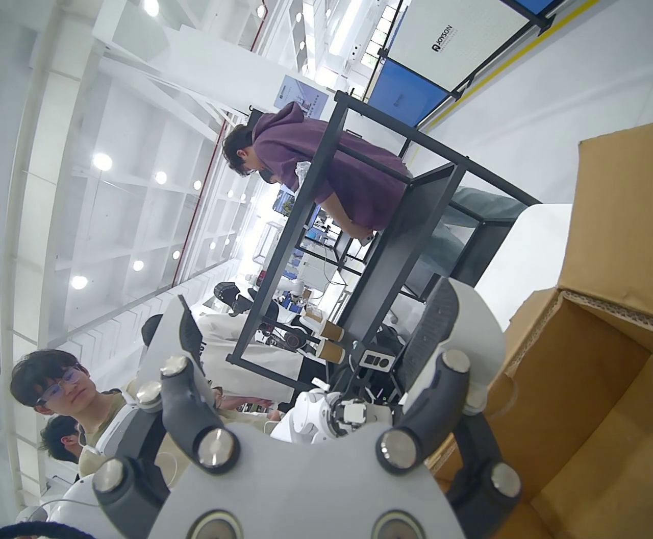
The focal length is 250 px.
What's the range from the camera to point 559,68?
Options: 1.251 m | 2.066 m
1.251 m
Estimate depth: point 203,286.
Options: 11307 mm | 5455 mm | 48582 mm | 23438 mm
5455 mm
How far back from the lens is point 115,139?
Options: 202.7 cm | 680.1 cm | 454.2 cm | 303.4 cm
303.4 cm
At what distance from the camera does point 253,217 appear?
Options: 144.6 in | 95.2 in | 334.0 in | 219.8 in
219.8 in
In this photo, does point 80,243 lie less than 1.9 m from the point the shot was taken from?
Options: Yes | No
No
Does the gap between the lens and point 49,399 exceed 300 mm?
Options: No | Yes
Yes
